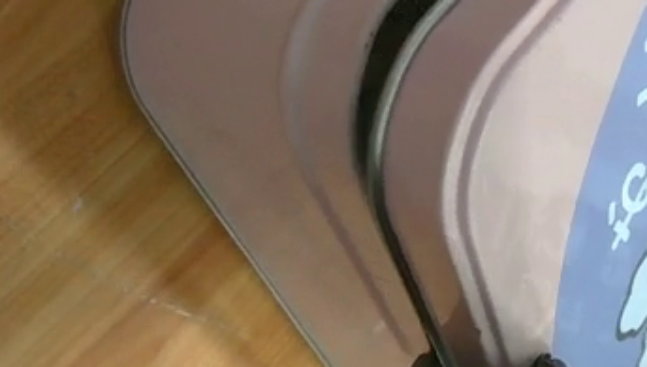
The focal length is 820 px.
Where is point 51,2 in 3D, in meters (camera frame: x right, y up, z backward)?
(-0.042, 0.029, -0.148)

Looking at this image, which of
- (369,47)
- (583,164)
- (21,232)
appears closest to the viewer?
(369,47)

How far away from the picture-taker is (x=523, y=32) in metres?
0.107

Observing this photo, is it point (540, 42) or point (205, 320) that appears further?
point (205, 320)

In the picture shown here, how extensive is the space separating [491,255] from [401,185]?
19 mm

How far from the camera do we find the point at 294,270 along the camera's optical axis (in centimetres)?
15.9

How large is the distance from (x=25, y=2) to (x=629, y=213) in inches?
4.29

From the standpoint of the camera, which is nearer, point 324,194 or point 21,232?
point 324,194

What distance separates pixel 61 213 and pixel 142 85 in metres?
0.028

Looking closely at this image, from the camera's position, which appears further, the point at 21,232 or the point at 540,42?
the point at 21,232

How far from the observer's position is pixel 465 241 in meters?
0.112

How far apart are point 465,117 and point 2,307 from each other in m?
0.094

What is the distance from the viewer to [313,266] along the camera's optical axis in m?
0.150

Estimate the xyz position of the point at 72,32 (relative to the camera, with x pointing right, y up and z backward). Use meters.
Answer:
(-0.040, 0.024, -0.151)

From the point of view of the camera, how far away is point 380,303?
0.454ft

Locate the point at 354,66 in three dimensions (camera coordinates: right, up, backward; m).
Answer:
(0.004, 0.015, -0.108)

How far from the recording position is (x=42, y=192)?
154 millimetres

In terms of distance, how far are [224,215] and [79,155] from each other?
0.028m

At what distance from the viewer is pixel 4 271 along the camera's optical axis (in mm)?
153

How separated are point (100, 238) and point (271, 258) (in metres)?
0.031

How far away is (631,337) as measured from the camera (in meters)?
0.168

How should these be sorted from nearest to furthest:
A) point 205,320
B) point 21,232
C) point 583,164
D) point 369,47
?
point 369,47 < point 583,164 < point 21,232 < point 205,320

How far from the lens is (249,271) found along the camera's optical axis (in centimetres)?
18.7
